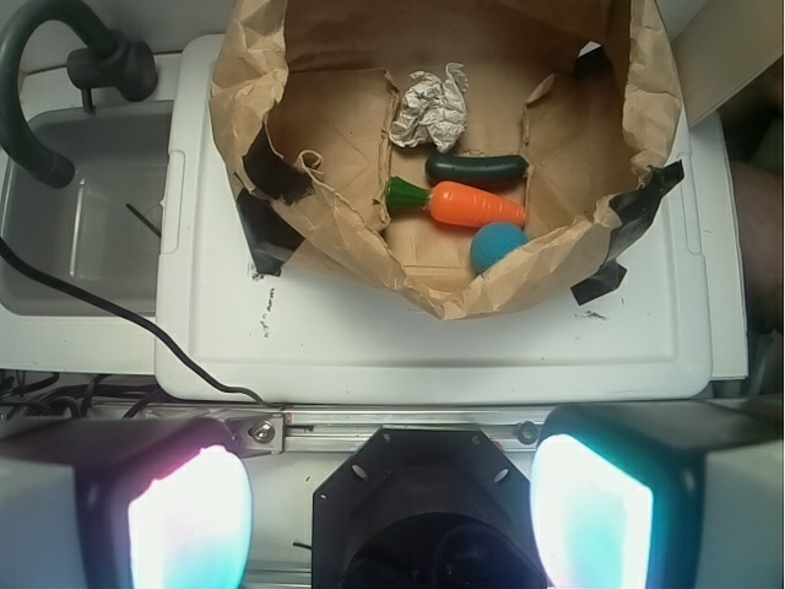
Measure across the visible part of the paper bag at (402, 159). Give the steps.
Actual size ≈ 21.2 cm
Opposite edges: (225, 159), (665, 159)
Apparent size = 665 - 225 = 440 px
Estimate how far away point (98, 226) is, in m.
0.36
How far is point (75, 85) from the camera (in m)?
0.30
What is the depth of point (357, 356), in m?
0.28
